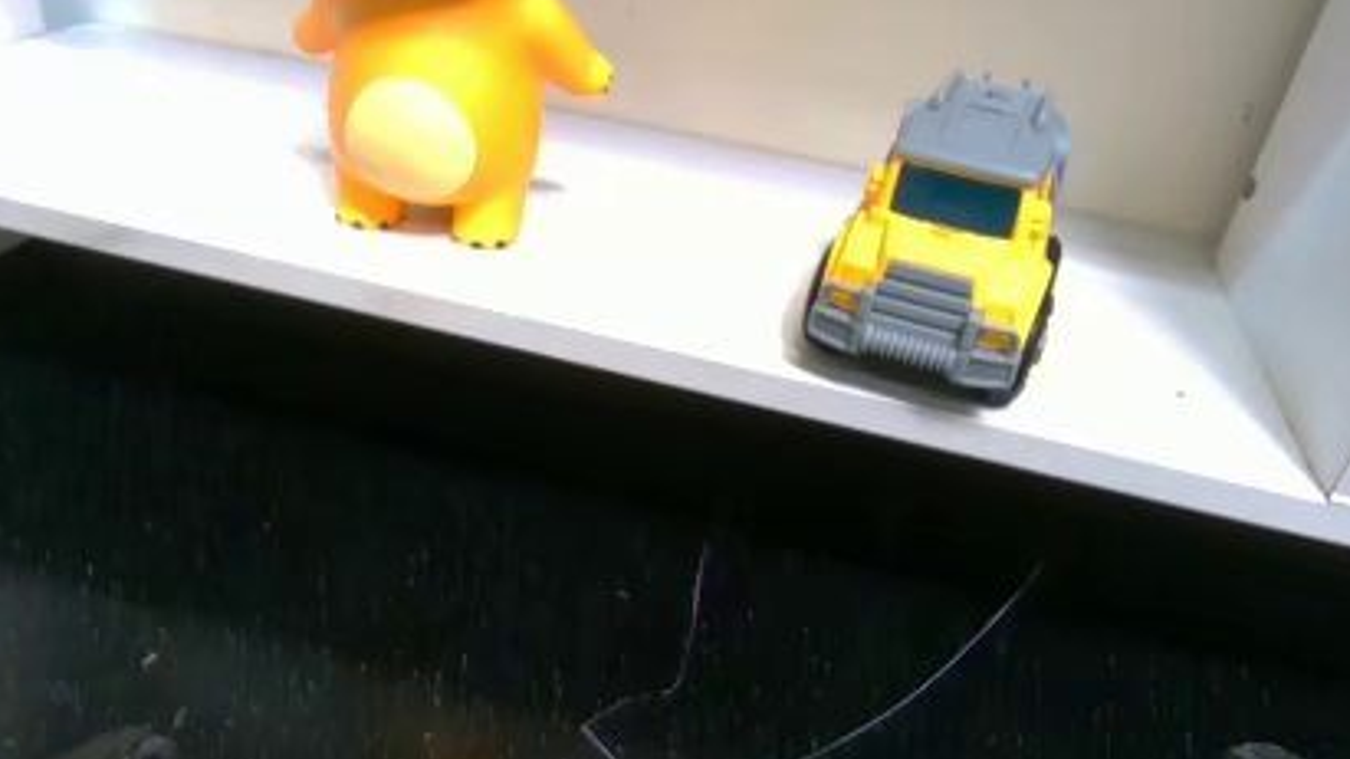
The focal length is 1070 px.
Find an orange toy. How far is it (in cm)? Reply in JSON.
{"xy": [435, 18], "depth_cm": 30.3}
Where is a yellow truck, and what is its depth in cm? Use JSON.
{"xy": [937, 271], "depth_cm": 27.3}
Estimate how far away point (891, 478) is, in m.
0.42
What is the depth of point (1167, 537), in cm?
40.2
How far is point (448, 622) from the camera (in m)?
0.33
